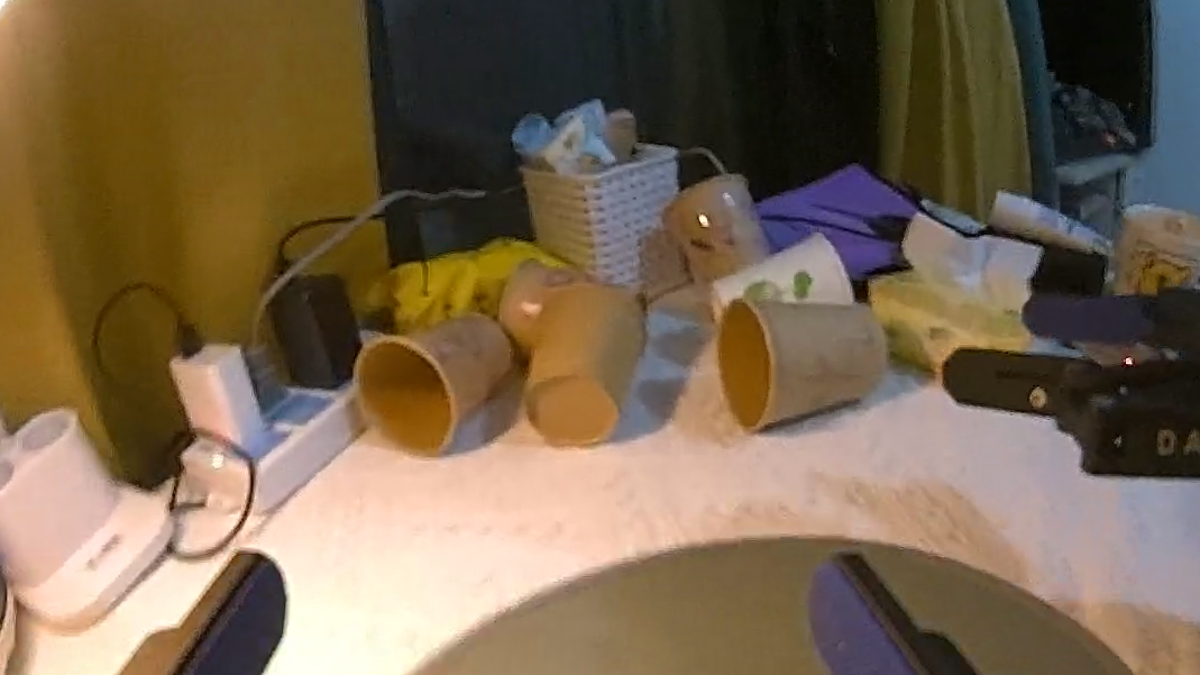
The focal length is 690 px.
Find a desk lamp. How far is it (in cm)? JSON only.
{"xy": [75, 538], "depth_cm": 31.4}
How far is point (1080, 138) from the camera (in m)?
1.102
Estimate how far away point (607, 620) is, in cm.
26.5
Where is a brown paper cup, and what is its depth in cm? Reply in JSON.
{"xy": [793, 361], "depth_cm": 33.7}
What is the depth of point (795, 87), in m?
1.007
